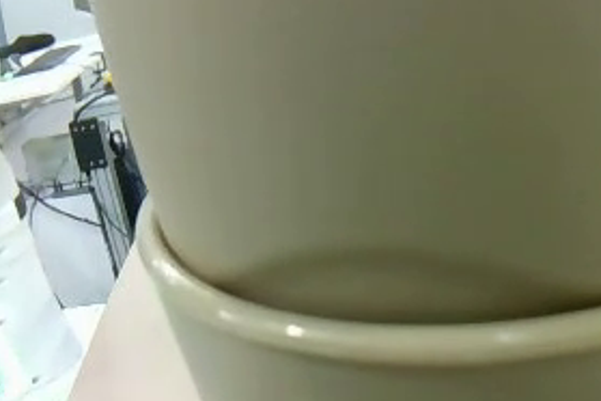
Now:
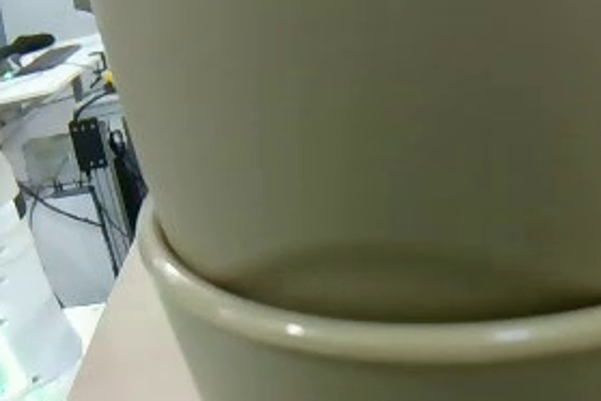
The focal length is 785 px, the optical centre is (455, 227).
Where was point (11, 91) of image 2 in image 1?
[12, 91]
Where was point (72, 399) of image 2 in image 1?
[71, 400]
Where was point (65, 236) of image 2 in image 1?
[65, 236]
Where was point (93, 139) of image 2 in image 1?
[93, 139]
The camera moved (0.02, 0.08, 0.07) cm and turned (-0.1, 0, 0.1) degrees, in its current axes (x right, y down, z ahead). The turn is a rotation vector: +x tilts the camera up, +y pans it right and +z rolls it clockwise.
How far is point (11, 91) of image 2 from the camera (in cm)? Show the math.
Match in image 1: (12, 91)
Lens distortion: too large to triangulate
Depth ≈ 227.6 cm
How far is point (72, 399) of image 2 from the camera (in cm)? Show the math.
Match in image 1: (71, 400)
Lens distortion: too large to triangulate
Depth ≈ 53.0 cm
